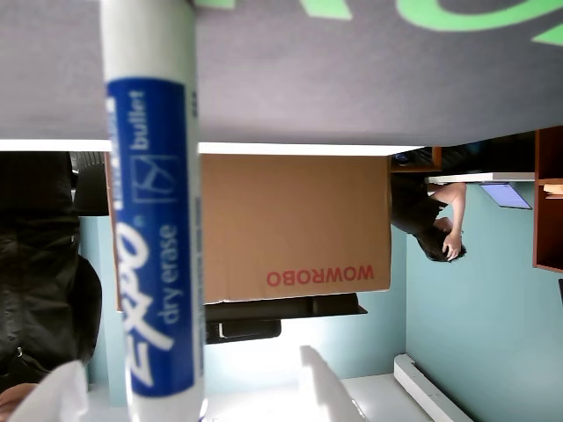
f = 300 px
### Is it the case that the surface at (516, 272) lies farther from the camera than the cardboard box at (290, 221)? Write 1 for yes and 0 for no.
1

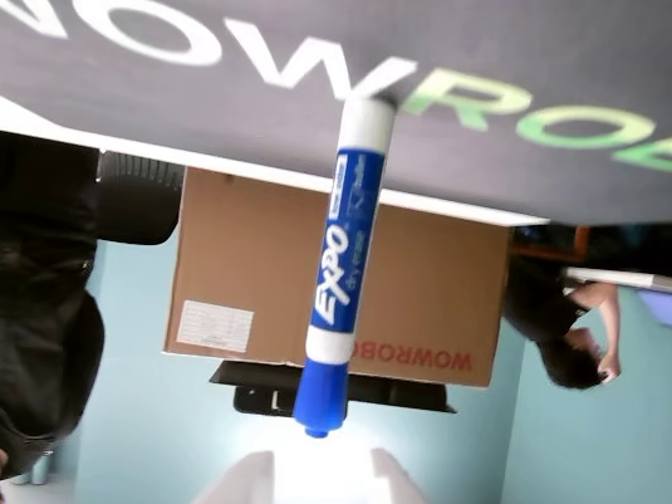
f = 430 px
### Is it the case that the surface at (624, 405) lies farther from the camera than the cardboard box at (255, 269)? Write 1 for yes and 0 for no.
1

